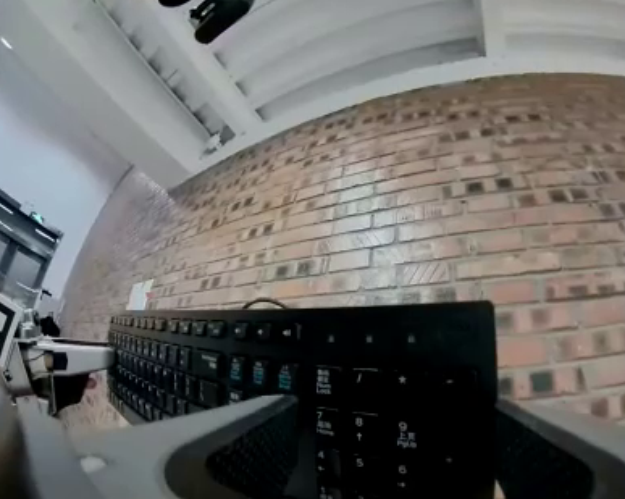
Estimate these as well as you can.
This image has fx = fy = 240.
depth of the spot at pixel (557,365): 25 centimeters
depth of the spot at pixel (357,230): 66 centimeters
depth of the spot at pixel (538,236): 38 centimeters
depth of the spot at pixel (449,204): 55 centimeters
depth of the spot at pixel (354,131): 96 centimeters
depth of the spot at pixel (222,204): 121 centimeters
